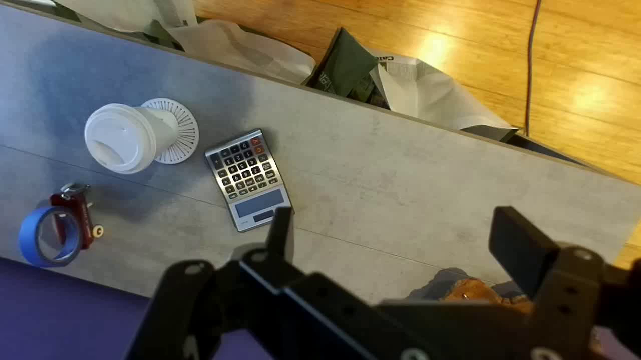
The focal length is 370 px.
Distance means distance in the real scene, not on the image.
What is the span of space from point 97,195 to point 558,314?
683mm

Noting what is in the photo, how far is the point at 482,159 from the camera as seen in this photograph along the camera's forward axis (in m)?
0.550

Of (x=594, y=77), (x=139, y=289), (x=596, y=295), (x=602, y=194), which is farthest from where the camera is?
(x=594, y=77)

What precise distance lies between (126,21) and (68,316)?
0.547 metres

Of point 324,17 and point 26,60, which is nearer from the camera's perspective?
point 26,60

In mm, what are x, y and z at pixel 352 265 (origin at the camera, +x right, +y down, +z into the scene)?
(52, 144, 627)

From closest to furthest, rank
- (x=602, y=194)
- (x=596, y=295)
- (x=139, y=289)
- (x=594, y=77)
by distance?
(x=596, y=295), (x=602, y=194), (x=139, y=289), (x=594, y=77)

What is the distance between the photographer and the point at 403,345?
7.2 cm

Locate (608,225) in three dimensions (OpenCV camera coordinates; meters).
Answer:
(0.439, 0.067, 0.563)

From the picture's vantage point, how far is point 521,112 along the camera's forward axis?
4.020 ft

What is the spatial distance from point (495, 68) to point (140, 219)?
113.1 centimetres

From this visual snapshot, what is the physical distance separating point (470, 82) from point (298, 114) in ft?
2.891

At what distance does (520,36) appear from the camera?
1162 millimetres

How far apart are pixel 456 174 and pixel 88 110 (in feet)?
1.895

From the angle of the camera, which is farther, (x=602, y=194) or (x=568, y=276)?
(x=602, y=194)

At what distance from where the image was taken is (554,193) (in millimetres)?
556

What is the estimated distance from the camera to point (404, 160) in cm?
56.1

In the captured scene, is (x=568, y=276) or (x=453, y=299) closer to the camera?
(x=568, y=276)

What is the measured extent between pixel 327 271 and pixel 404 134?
267mm

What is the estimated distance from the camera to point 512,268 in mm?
142

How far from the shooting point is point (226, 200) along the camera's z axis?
23.14 inches

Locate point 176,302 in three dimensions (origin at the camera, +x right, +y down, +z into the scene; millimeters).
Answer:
(-38, 31, 95)

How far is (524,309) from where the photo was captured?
0.570 metres
